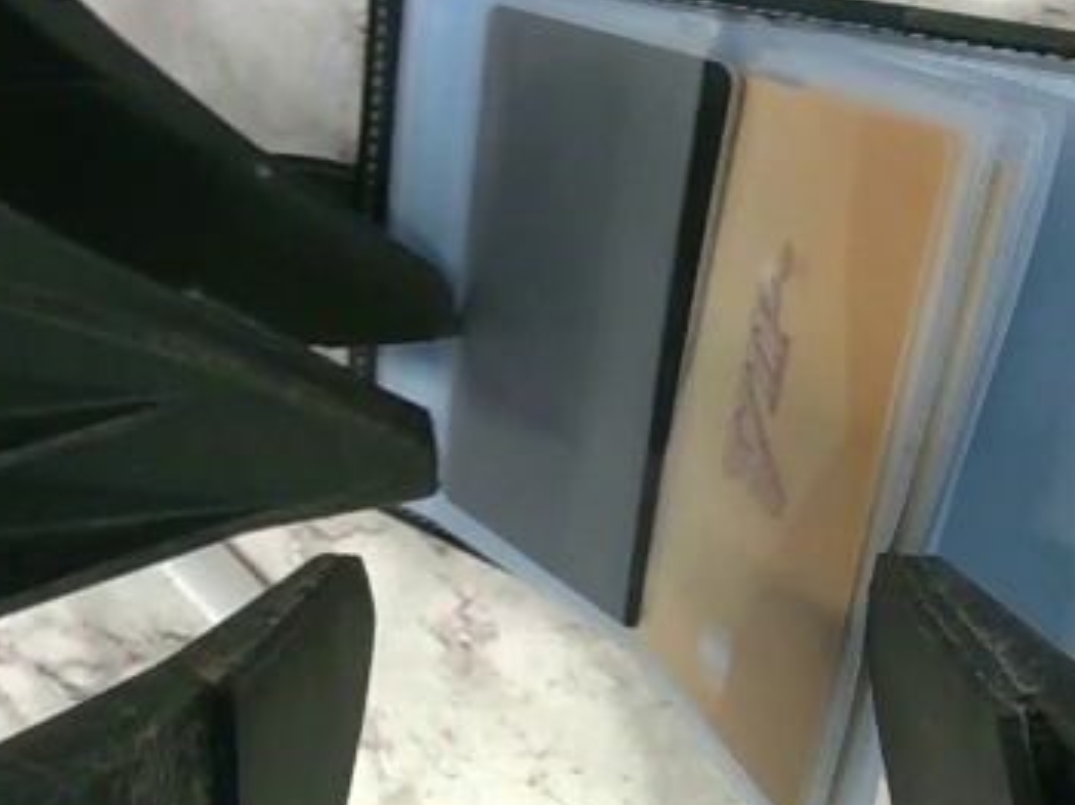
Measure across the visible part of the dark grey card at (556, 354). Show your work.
True size ~ 8.4 cm
Endpoints: (520, 552), (615, 38)
Apparent size = sqrt((615 - 520)**2 + (552 - 38)**2) = 523 px
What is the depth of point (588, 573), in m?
0.210
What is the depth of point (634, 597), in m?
0.203
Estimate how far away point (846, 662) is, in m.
0.165
